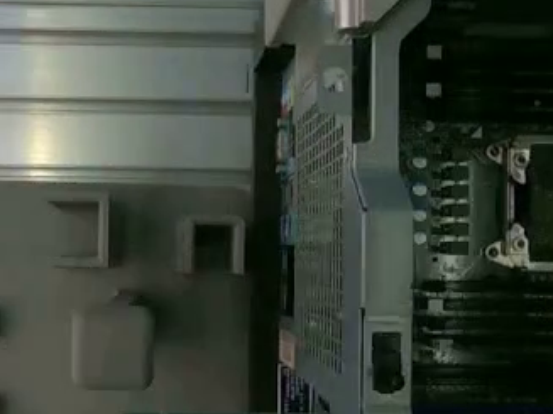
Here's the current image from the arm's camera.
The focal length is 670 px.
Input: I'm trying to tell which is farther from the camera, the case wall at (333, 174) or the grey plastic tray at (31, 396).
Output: The grey plastic tray is further.
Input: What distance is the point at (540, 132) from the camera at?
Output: The depth is 0.398 meters.
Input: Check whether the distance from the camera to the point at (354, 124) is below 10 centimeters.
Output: no
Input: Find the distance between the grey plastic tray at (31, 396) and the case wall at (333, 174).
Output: Roughly 0.215 meters.
